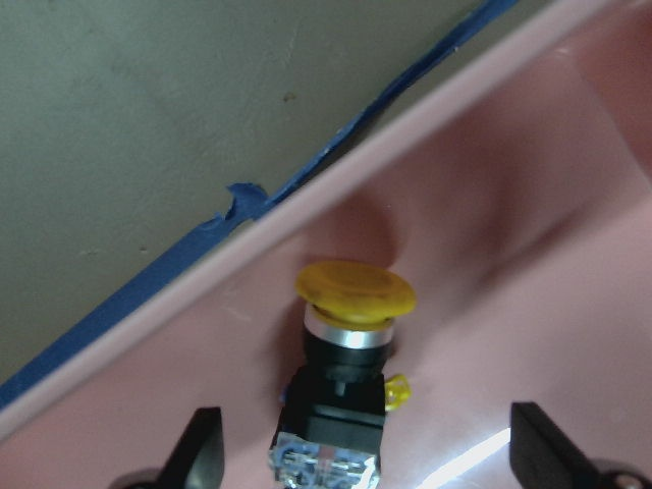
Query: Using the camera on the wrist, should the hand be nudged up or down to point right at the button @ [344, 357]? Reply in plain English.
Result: Up, in the image.
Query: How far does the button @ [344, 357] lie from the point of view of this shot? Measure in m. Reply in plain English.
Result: That's 0.145 m.
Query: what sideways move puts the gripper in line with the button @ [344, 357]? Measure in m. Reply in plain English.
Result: Maybe 0.007 m to the left.
